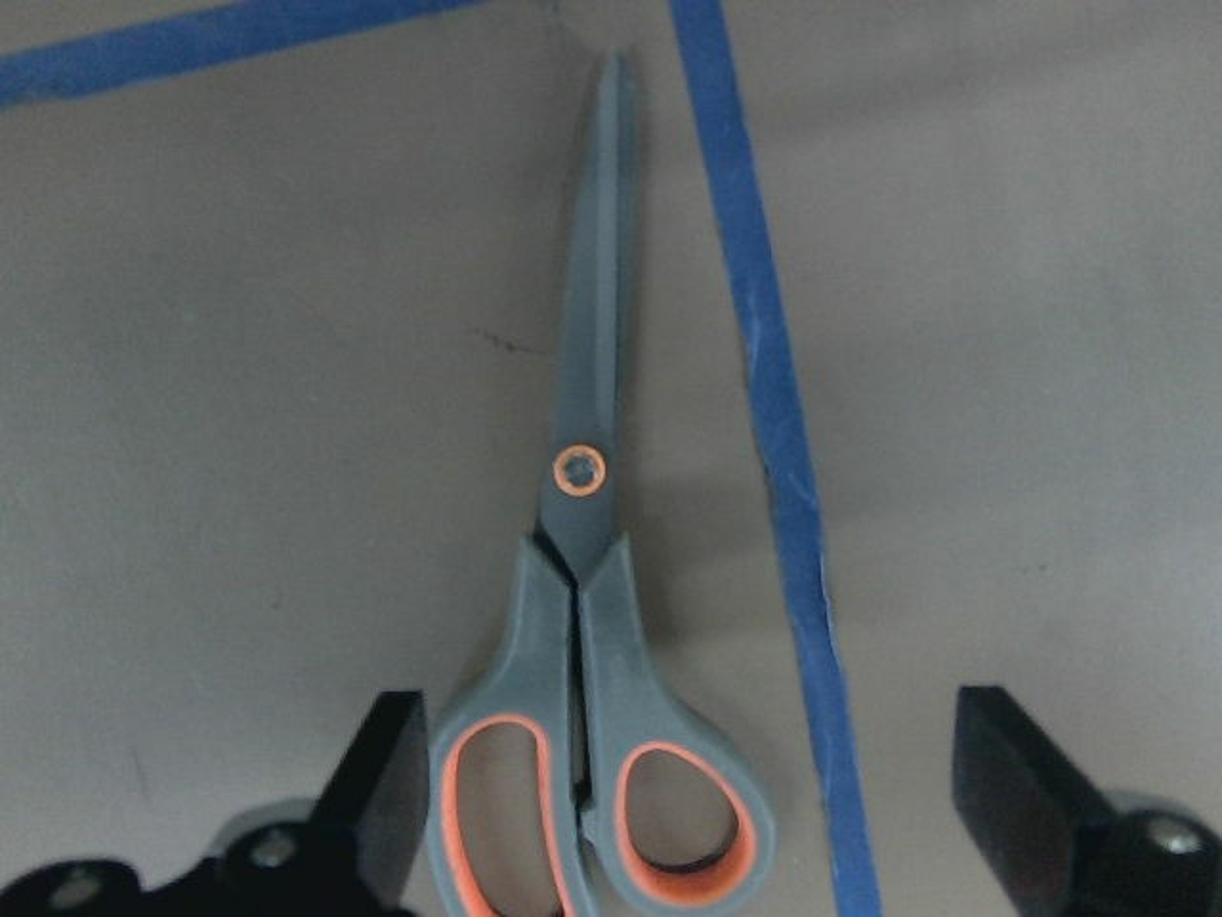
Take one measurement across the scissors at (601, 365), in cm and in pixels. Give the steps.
Actual size: about 16.8 cm
Edges: (601, 77), (601, 862)
Size in the image = 862 - 77 = 785 px
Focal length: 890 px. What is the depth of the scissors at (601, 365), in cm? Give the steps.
Depth = focal length * actual size / size in the image = 890 * 16.8 / 785 = 19.0 cm
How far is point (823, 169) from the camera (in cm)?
18.0
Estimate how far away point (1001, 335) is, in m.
0.189
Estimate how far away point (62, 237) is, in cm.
17.6
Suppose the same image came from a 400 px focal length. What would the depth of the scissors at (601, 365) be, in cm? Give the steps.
Depth = focal length * actual size / size in the image = 400 * 16.8 / 785 = 8.6 cm
